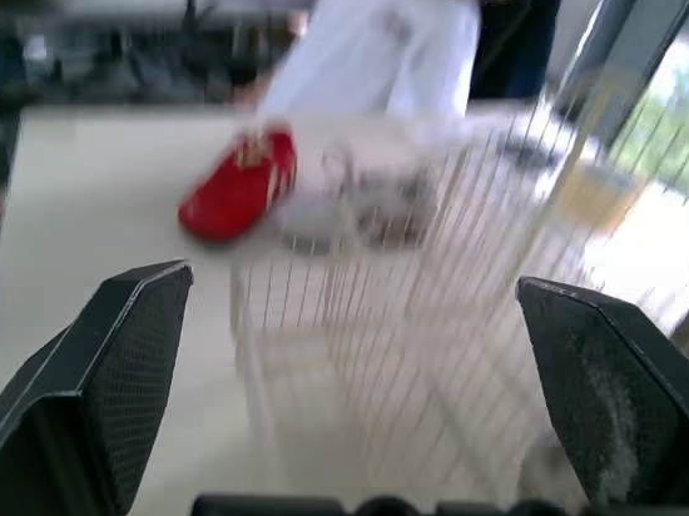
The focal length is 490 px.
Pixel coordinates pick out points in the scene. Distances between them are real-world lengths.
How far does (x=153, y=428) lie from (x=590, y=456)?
0.069 meters

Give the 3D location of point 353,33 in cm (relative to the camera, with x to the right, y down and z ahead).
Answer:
(1.7, -43.0, 94.6)

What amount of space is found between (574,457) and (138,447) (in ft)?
0.227

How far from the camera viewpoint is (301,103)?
96.9cm

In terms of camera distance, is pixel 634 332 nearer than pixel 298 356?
Yes

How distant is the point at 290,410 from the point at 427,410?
0.321 ft

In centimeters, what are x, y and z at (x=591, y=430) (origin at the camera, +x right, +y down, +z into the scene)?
(3.8, 2.7, 7.6)

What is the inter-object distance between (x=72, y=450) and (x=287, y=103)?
97.3 cm

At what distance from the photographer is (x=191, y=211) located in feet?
1.497

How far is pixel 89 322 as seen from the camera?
2.64 inches

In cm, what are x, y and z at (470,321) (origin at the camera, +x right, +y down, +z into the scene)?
(10.5, 5.3, 41.6)

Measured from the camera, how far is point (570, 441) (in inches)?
3.24

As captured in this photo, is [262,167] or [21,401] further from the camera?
[262,167]

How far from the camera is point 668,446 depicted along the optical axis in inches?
2.46

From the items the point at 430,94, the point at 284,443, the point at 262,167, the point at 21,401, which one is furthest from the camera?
the point at 430,94

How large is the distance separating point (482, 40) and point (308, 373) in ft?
2.622

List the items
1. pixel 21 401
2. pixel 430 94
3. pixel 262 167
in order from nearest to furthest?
pixel 21 401 → pixel 262 167 → pixel 430 94

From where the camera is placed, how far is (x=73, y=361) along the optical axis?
0.199ft

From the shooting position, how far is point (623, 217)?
56.3cm

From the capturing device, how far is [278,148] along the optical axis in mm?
517

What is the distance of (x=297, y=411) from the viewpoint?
33.9 centimetres

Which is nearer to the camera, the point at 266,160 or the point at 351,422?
the point at 351,422
